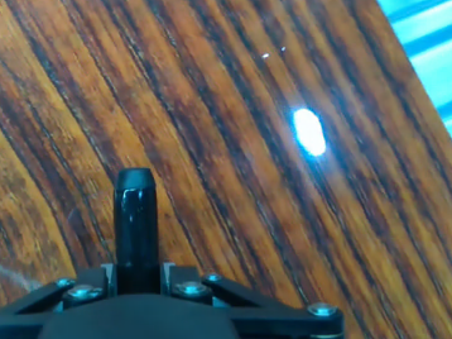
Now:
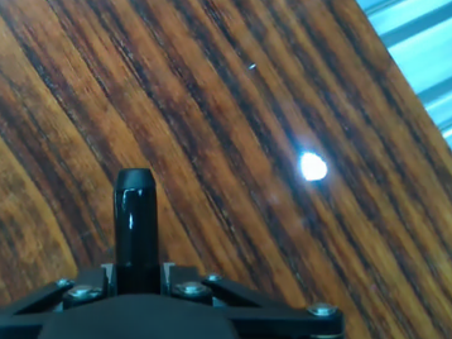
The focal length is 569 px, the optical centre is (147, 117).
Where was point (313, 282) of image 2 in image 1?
[316, 294]
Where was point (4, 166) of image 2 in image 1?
[5, 163]
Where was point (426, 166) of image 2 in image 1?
[440, 184]
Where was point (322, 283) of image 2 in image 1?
[325, 297]
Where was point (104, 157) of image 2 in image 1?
[107, 159]
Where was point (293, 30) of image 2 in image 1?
[312, 35]
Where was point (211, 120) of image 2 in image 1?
[221, 126]
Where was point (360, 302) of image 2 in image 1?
[362, 320]
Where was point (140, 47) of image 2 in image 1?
[151, 46]
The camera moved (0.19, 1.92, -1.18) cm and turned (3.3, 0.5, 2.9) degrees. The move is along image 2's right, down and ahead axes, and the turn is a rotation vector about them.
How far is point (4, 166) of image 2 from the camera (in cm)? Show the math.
Same point in image 1: (5, 163)
Lens distortion: small
Without the rotation = (5, 163) rotated by (-3.3, -0.5, -2.9) degrees = (2, 204)
Parallax in y = 204 - 166 = 38 px
Pixels from centre = 204 - 117 = 87 px
Depth = (focal length * move down - pixels from centre * move ahead) / parallax = (569 * 1.92 - 87 * (-1.18)) / 38 = (1092.48 - (-102.66)) / 38 = 1195.14 / 38 = 31.5 cm
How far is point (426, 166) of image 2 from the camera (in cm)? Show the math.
Same point in image 1: (440, 184)
Lens distortion: small
Without the rotation = (440, 184) rotated by (-3.3, -0.5, -2.9) degrees = (440, 202)
Parallax in y = 202 - 166 = 36 px
Pixels from centre = 202 - 117 = 85 px
Depth = (focal length * move down - pixels from centre * move ahead) / parallax = (569 * 1.92 - 85 * (-1.18)) / 36 = (1092.48 - (-100.3)) / 36 = 1192.78 / 36 = 33.1 cm
